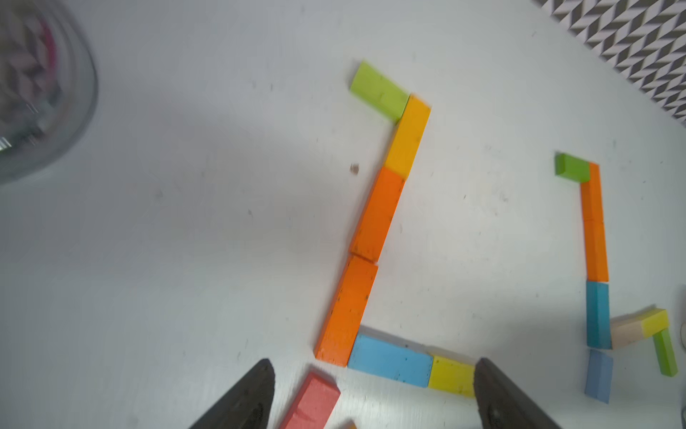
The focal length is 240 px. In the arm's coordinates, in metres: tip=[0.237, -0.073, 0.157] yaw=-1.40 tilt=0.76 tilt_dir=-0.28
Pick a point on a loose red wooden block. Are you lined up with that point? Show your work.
Loose red wooden block: pixel (313, 399)
Going straight down, the gripper lands at: (307, 318)
Offset right in the image ≈ 0.006 m
Offset up in the image ≈ -0.059 m
Image right, in the arm's axes = (cos(yaw), sin(yaw)) = (cos(-1.40), sin(-1.40)) = (0.170, -0.985)
Image up, in the arm's axes = (-sin(yaw), cos(yaw)) = (0.985, 0.170)
Move = offset right · image right + offset up · image up = 0.006 · (0.170, -0.985) + (-0.059) · (0.985, 0.170) = (-0.057, -0.016) m
Goal = tip + move = (0.237, -0.073) + (-0.057, -0.016) = (0.180, -0.089) m
Length of the move = √((-0.057)² + (-0.016)²) = 0.059 m
Lined up (within 0.02 m)? 0.059 ≥ 0.02, so no
